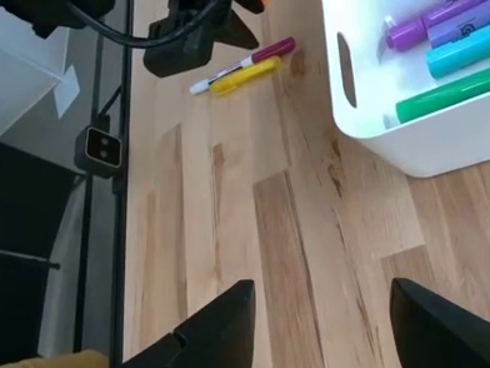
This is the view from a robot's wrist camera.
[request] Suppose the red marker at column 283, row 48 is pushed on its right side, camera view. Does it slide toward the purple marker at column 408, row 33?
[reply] No
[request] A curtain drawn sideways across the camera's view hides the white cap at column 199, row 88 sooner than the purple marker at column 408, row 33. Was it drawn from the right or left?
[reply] Left
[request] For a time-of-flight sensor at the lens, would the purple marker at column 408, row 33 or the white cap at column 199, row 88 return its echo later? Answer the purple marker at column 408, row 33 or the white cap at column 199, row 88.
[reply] The white cap
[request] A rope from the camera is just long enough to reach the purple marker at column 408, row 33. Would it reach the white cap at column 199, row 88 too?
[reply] No
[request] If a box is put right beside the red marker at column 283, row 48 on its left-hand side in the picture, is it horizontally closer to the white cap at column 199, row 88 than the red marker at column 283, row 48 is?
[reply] Yes
